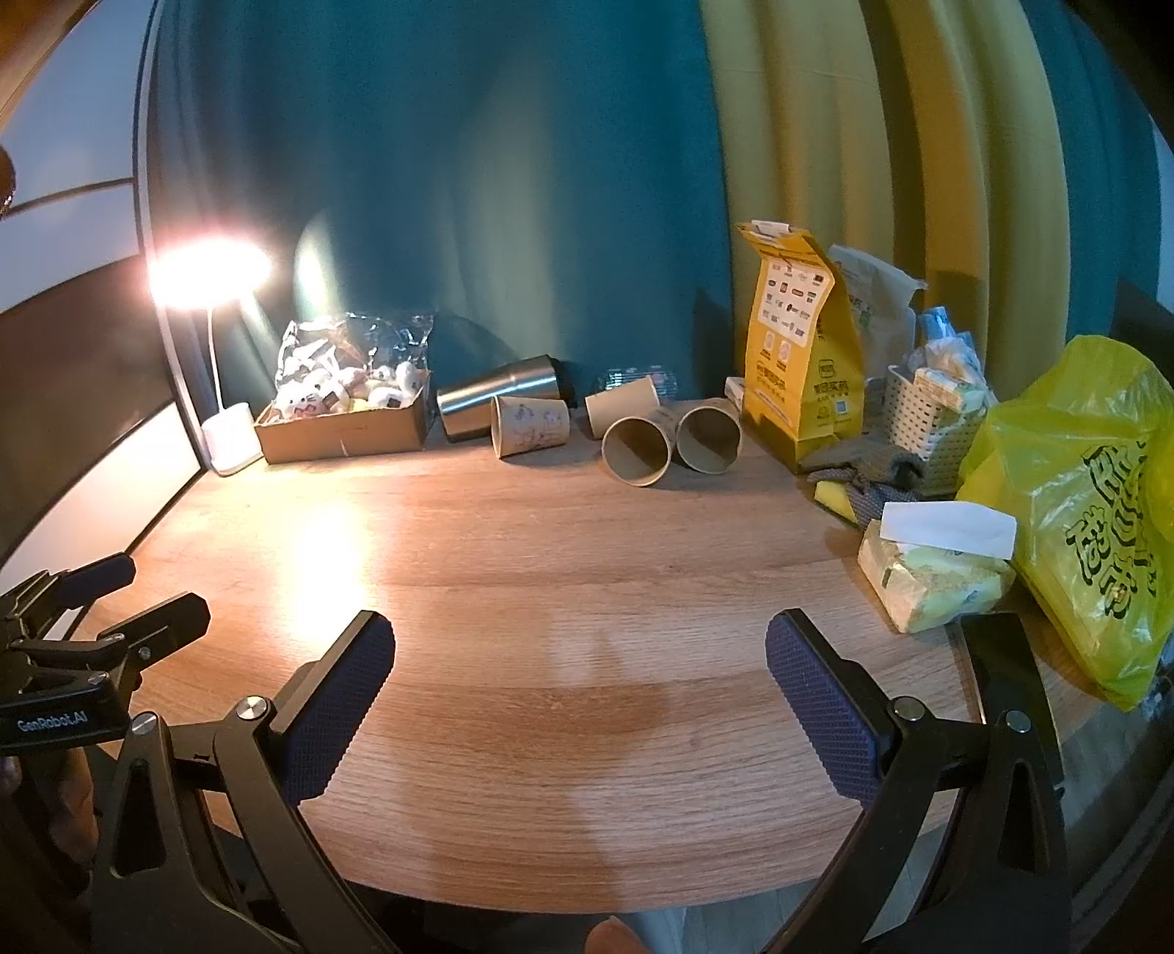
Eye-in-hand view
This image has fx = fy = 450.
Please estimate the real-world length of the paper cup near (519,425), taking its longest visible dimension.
Around 9.0 centimetres, longest side.
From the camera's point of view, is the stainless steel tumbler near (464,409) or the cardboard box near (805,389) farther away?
That's the stainless steel tumbler.
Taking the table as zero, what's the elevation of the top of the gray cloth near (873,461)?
Its top is 9.1 centimetres up.
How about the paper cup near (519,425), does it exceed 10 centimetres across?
Nope.
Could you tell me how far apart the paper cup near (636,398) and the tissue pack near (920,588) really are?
approx 36.5 centimetres
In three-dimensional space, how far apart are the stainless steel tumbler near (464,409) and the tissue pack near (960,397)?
The distance is about 54.3 centimetres.
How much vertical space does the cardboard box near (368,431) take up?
It's 5.5 centimetres tall.
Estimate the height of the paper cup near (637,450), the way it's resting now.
Its top is 6.6 centimetres up.
